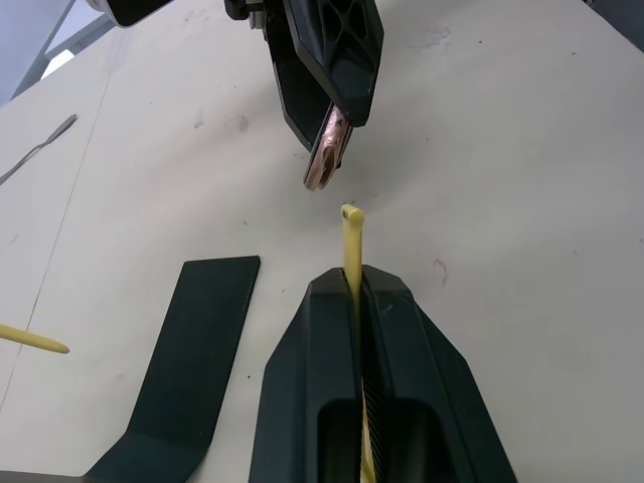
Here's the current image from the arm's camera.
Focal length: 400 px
which of the spot at (571, 247) and the spot at (216, 102) does the camera see from farther away
Format: JSON
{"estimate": "spot at (216, 102)"}

which of the spot at (76, 117) and the spot at (229, 101) does the camera see from farther away
Format: JSON
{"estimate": "spot at (76, 117)"}

which of the spot at (163, 296) and the spot at (256, 289) does the camera see from farther away
Format: JSON
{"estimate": "spot at (163, 296)"}

